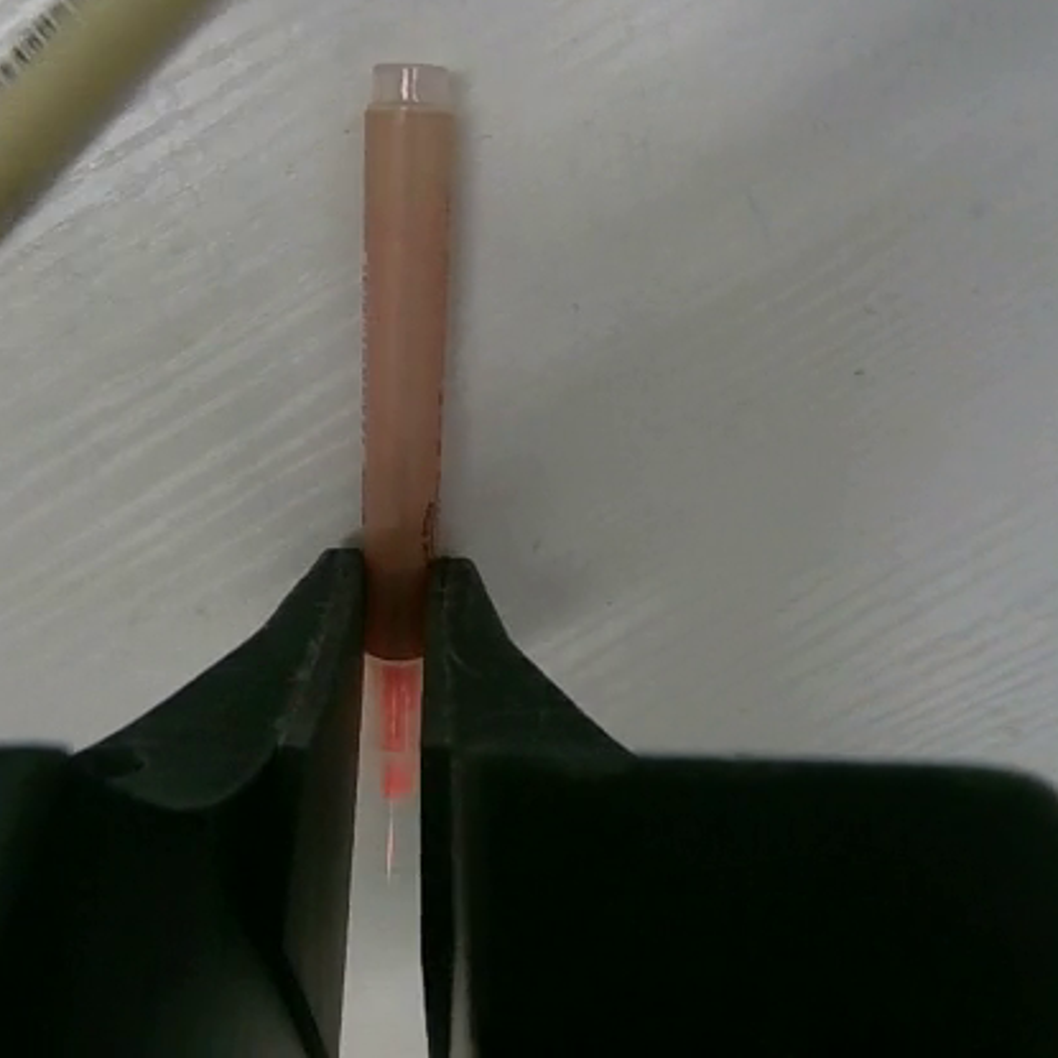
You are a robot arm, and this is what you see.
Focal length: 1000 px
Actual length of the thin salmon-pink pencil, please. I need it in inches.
~4 in
